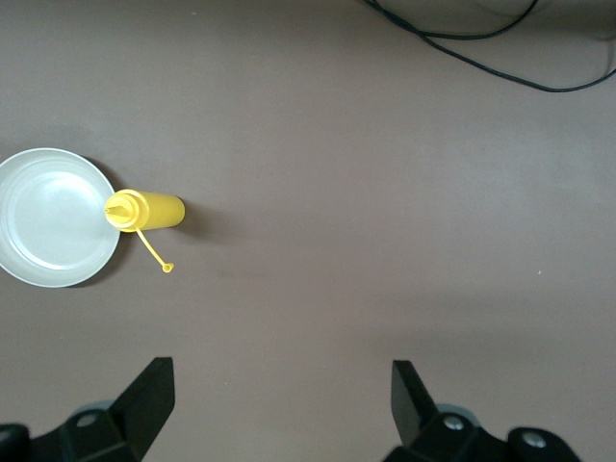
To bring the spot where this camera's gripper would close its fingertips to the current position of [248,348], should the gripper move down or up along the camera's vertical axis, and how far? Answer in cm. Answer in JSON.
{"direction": "down", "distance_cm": 11.8}

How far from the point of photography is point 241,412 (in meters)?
0.575

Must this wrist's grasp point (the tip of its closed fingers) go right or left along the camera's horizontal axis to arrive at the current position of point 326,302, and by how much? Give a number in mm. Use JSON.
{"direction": "right", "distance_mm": 35}

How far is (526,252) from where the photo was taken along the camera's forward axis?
0.565m

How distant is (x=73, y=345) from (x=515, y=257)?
27.08 inches

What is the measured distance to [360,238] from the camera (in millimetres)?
559

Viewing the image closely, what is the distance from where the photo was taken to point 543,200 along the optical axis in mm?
560

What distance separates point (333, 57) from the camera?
0.539 meters

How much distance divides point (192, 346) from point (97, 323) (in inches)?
5.78

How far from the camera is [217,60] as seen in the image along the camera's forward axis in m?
0.537

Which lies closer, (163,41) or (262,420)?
(163,41)

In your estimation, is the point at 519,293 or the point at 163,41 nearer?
the point at 163,41

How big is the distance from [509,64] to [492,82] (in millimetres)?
36

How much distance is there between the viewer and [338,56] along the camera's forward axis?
0.539 meters

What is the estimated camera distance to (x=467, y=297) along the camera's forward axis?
56.8 cm

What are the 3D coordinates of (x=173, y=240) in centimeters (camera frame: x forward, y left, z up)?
(55.5, 20.4, -1.1)

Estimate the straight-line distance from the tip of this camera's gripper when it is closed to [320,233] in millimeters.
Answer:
398

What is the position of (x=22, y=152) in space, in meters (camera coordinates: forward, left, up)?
(0.514, 0.401, 0.112)

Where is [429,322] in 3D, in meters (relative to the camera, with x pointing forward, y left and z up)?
(0.570, -0.183, -0.139)

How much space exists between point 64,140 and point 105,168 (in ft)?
0.239

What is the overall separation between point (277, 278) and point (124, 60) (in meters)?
0.389

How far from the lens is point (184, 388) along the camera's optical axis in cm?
57.1

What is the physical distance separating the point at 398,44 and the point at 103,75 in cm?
43.2

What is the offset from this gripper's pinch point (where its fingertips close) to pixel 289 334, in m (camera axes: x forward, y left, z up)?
(0.404, 0.022, -0.095)

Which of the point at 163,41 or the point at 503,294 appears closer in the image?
the point at 163,41
